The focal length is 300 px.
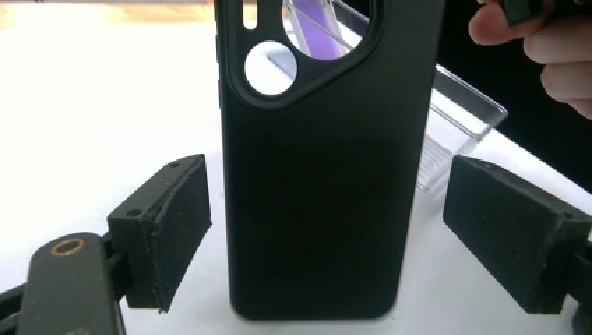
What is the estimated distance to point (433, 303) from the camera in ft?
0.699

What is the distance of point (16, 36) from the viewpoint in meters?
0.272

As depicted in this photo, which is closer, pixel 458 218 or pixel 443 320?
pixel 458 218

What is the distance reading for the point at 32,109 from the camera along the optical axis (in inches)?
8.80

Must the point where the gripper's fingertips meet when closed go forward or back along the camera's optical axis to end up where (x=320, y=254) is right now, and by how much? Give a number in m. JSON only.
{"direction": "forward", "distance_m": 0.018}

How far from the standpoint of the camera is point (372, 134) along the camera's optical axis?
4.42 inches

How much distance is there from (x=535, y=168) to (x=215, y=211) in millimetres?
409

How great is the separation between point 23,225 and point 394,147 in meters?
0.201

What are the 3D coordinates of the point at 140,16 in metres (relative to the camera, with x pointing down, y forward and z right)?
(-0.203, 0.402, -0.209)

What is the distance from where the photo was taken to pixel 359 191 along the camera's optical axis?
120mm

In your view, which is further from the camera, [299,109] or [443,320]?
[443,320]

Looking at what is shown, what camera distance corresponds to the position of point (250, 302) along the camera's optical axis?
13.6 cm

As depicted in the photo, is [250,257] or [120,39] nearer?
[250,257]

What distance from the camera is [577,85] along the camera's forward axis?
0.426ft

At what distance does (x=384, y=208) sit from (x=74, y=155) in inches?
8.21

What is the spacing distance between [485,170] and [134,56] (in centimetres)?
33.1

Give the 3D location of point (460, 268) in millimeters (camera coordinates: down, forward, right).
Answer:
(81, 242, 132)

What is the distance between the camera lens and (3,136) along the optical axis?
0.202 metres

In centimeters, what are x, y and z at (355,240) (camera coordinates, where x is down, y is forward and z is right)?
(3.1, 12.8, 2.5)

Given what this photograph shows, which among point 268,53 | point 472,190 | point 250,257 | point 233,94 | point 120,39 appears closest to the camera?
point 472,190

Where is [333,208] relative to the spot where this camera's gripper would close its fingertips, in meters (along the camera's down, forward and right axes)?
(0.015, 0.011, 0.005)

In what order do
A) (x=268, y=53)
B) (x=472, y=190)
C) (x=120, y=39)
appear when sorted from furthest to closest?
(x=268, y=53) → (x=120, y=39) → (x=472, y=190)

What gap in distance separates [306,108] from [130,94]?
8.87 inches

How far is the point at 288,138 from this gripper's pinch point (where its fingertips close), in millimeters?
18

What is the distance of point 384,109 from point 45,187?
0.678 feet

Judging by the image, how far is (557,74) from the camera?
0.133 metres

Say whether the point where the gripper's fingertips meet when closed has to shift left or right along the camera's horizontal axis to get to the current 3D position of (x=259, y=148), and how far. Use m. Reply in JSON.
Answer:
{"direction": "left", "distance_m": 0.024}
